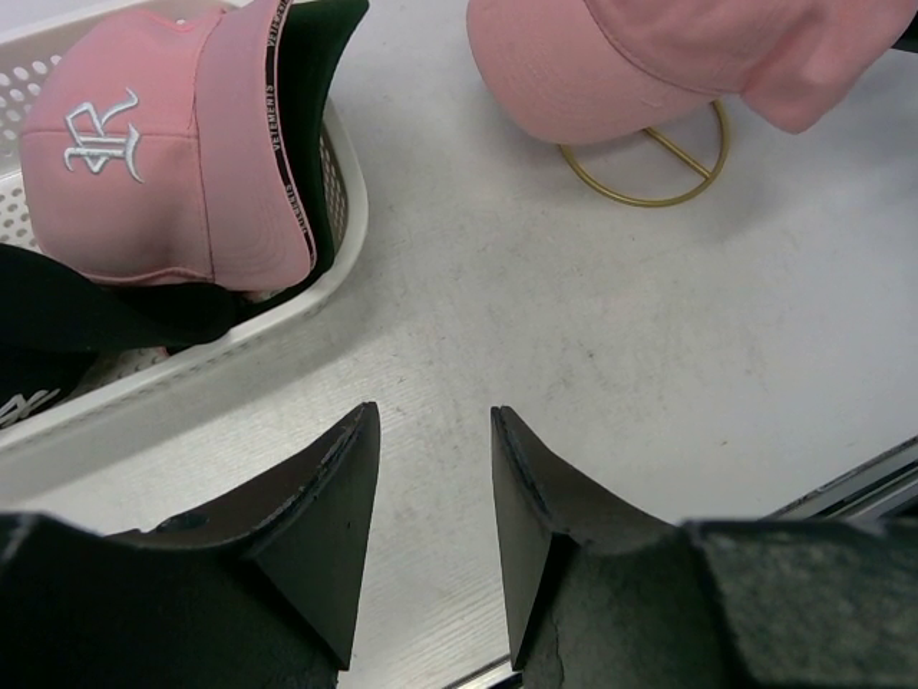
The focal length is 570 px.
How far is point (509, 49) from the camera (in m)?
0.353
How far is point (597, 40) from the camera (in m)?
0.317
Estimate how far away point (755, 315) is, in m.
0.426
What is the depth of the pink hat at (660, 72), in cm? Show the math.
Physical span ≈ 21.0 cm
Edge pixels: (481, 72), (862, 72)
Apparent span = 862 − 481 = 381 px
Distance from the camera = focal length × physical span ÷ apparent span = 570 × 21.0 ÷ 381 = 31.4 cm
